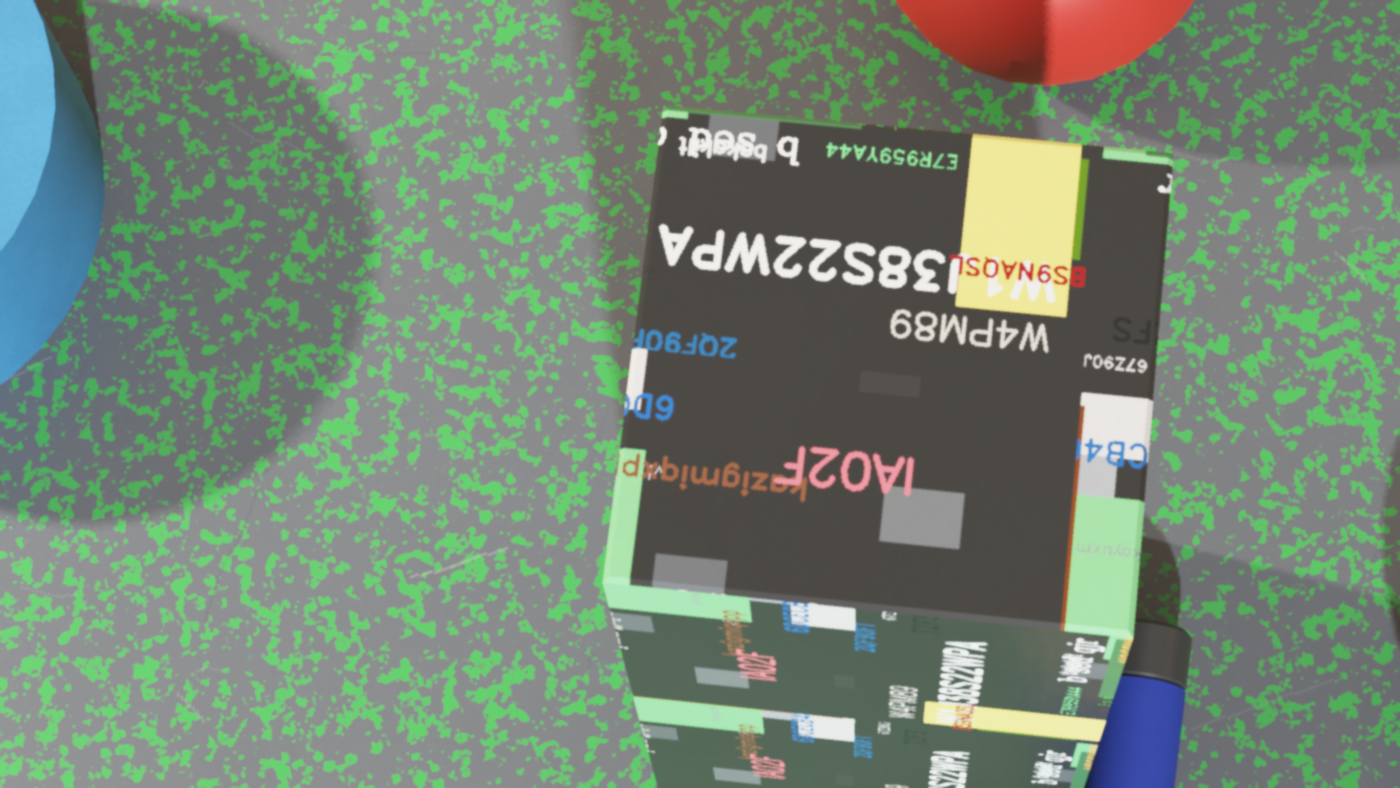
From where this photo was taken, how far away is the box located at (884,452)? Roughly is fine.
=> Approximately 499 millimetres.
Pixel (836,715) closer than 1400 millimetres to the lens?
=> yes
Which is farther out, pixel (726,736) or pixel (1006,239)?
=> Pixel (726,736) sits farther back.
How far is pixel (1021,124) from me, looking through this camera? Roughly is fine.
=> That's 728 millimetres.
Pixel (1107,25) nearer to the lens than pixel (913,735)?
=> no
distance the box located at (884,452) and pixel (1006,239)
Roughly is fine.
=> Roughly 35 millimetres in a straight line.
